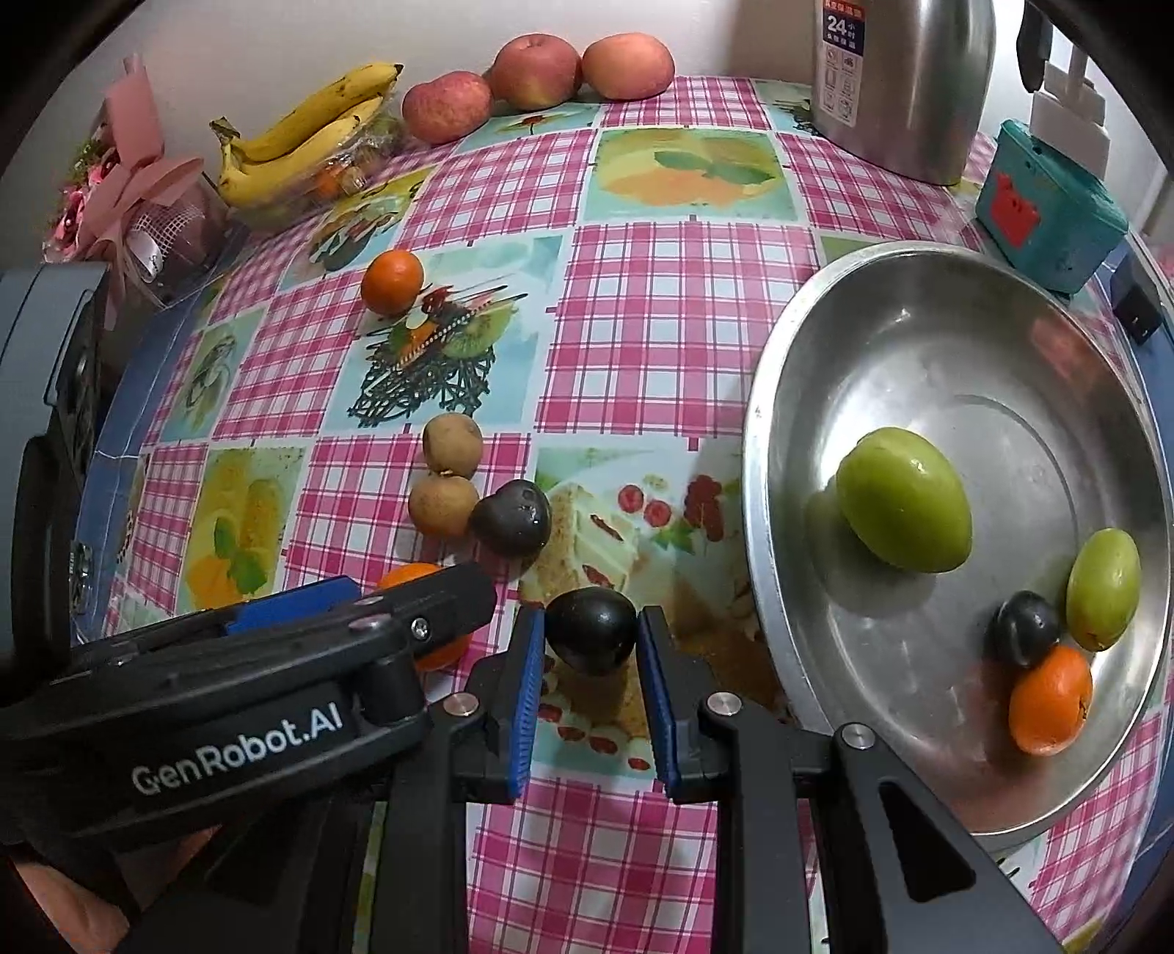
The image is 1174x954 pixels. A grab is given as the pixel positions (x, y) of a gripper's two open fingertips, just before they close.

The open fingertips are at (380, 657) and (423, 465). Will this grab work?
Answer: No

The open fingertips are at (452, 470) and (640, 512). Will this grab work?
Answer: No

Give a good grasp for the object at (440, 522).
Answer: [[412, 477], [584, 523]]

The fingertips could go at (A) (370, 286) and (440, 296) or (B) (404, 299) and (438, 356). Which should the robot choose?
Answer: A

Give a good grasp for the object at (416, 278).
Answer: [[359, 329], [445, 264]]

